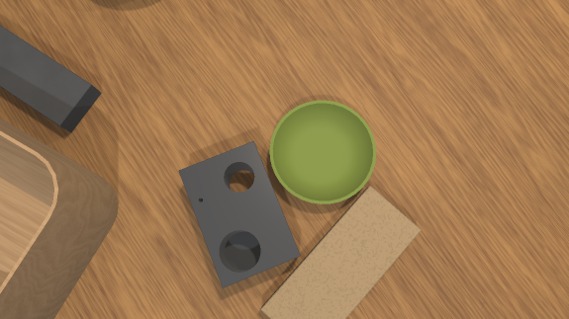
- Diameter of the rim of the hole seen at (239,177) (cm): 2.8
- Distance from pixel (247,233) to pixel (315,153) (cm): 10.4
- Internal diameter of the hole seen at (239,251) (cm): 3.7
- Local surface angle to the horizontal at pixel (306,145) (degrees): 0
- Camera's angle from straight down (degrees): 11
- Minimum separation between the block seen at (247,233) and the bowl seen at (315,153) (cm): 0.7
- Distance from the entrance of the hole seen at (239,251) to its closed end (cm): 3.7
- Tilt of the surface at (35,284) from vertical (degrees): 0
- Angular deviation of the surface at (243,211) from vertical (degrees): 90
